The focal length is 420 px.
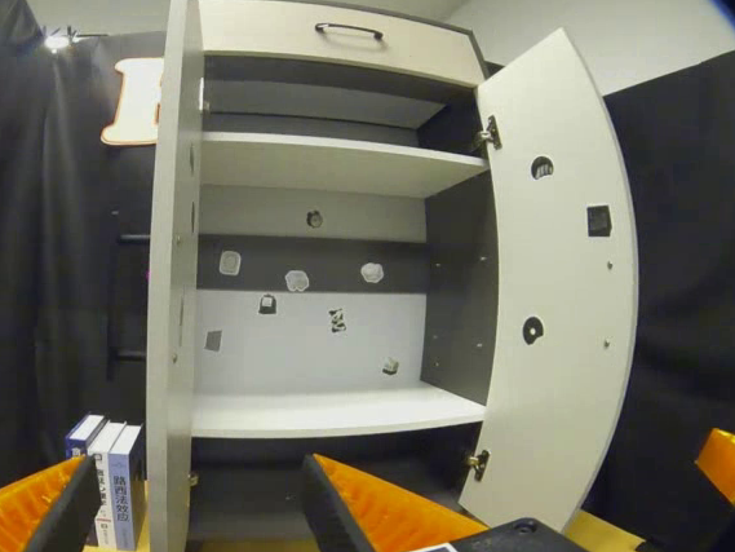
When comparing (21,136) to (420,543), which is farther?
(21,136)

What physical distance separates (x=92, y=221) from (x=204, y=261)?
34.4cm

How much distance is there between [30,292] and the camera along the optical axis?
2.268ft

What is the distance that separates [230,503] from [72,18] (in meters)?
1.54

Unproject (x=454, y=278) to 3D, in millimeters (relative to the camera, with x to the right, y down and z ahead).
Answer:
(170, 5, 790)

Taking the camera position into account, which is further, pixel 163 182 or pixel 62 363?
pixel 62 363

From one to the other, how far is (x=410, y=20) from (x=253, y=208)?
525mm

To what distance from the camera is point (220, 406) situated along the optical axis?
603 mm

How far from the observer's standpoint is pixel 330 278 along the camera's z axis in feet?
2.75

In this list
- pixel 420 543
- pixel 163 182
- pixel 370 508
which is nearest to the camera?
pixel 420 543

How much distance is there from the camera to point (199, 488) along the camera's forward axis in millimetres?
635

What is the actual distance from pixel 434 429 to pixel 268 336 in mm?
409

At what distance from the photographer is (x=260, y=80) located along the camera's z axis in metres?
0.62

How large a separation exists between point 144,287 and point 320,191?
0.47 meters

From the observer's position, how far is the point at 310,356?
824 mm

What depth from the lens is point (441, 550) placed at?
7.9 cm

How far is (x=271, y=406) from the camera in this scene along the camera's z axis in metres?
0.63

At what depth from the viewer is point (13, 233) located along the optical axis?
624 mm

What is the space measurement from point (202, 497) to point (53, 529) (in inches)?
26.87

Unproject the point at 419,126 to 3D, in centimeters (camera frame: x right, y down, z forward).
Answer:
(14.0, -37.0, 88.1)

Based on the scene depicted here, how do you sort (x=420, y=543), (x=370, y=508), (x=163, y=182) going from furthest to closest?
(x=163, y=182) → (x=370, y=508) → (x=420, y=543)

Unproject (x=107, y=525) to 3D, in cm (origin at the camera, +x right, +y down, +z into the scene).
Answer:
(-38.7, 50.1, 48.3)

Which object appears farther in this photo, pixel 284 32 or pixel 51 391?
pixel 51 391
